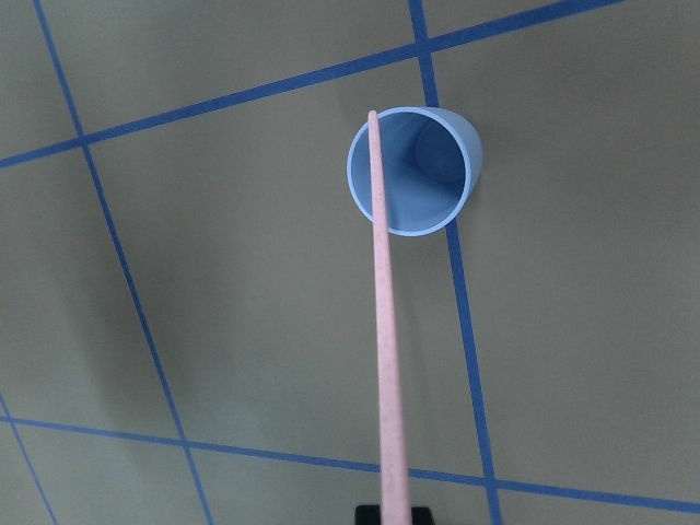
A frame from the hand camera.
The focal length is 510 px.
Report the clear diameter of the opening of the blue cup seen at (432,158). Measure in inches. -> 3 inches
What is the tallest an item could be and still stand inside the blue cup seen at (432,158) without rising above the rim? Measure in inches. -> 4 inches
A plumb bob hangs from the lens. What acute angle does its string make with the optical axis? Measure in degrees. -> 32°
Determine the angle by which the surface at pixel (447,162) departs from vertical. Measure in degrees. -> 89°
